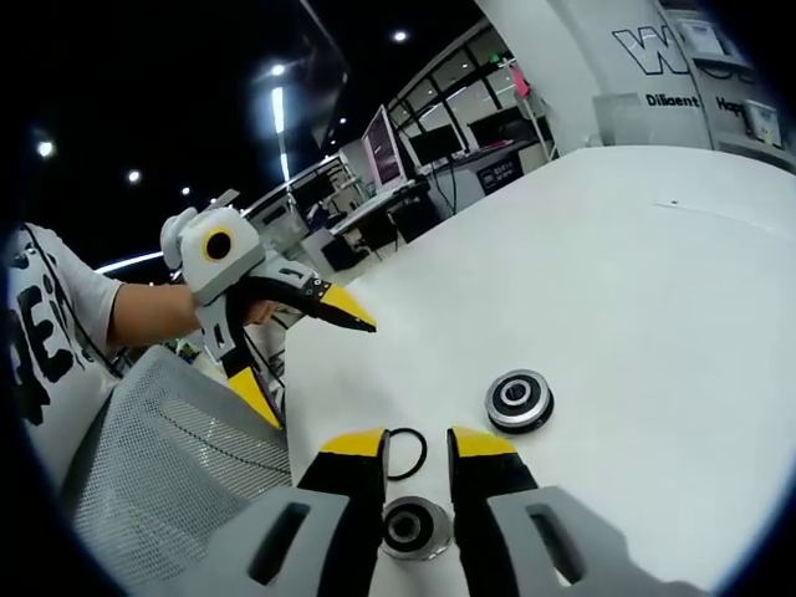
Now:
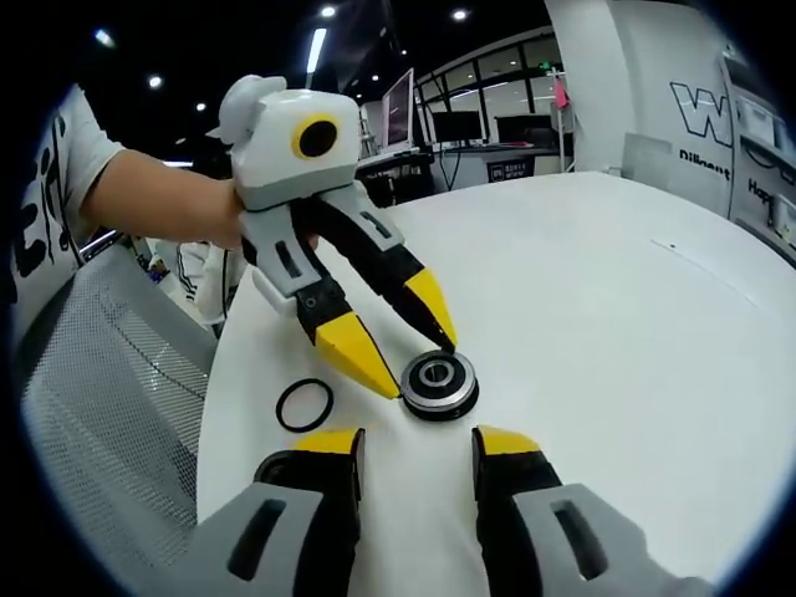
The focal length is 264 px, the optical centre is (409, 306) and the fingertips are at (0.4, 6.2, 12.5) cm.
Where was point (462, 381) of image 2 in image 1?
[538, 394]
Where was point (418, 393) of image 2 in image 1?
[503, 413]
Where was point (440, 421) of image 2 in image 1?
[526, 432]
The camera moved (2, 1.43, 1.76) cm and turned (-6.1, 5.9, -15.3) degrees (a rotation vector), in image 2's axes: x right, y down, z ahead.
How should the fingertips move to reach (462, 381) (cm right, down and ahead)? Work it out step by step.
In image 1: (538, 394)
Lens distortion: too large to triangulate
Estimated depth ≈ 13.7 cm
Right of the camera ≈ 2.9 cm
Down from the camera ≈ 4.1 cm
Offset = (right, down, depth) − fingertips = (2.9, 4.1, 13.7) − (0.4, 6.2, 12.5) = (2.5, -2.1, 1.2) cm
Between the fingers? no
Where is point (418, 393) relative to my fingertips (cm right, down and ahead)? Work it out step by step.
In image 1: (503, 413)
Lens distortion: too large to triangulate
Estimated depth ≈ 13.7 cm
Right of the camera ≈ 0.5 cm
Down from the camera ≈ 4.7 cm
Offset = (right, down, depth) − fingertips = (0.5, 4.7, 13.7) − (0.4, 6.2, 12.5) = (0.1, -1.5, 1.2) cm
Between the fingers? maybe
